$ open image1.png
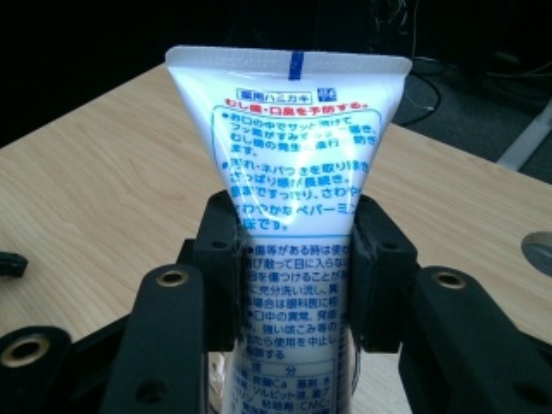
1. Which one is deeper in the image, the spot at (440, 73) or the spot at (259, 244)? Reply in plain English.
The spot at (440, 73), by depth.
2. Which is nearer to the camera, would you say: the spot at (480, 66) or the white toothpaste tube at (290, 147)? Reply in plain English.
the white toothpaste tube at (290, 147)
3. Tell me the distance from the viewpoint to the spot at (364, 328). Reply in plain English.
Depth: 3.3 inches.
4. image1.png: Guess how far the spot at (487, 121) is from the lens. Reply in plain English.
Depth: 57.9 inches.
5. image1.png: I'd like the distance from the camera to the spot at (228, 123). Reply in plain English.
That's 3.6 inches.
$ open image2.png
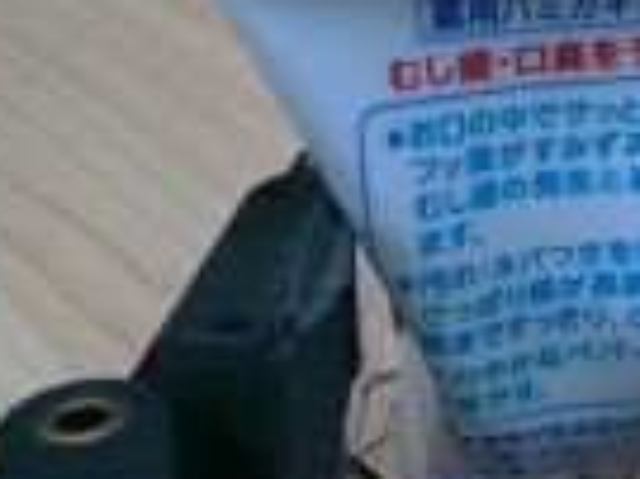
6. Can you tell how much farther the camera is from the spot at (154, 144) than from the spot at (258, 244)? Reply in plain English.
Close to 7.6 inches.
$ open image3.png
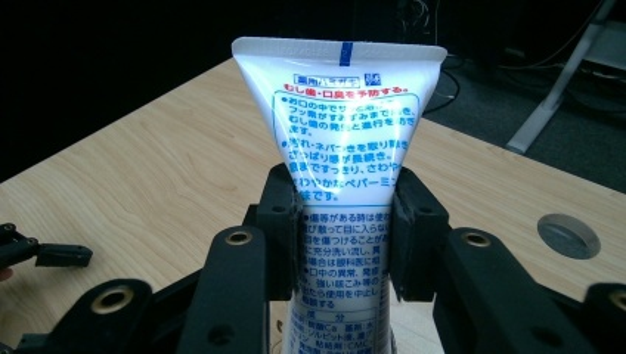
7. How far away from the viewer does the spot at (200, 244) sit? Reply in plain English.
Approximately 12.5 inches.
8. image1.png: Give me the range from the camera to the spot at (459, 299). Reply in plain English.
Roughly 2.8 inches from the viewpoint.
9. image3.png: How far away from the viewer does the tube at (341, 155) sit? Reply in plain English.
It's 3.5 inches away.
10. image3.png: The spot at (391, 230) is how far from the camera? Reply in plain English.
Roughly 3.6 inches.
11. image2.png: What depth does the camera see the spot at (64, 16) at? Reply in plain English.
12.7 inches from the camera.
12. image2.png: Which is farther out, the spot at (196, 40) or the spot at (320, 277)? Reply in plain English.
The more distant is the spot at (196, 40).
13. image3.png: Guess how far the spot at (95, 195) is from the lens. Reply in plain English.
That's 14.6 inches.
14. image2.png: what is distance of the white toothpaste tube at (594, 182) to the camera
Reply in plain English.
It's roughly 3.3 inches from the lens.
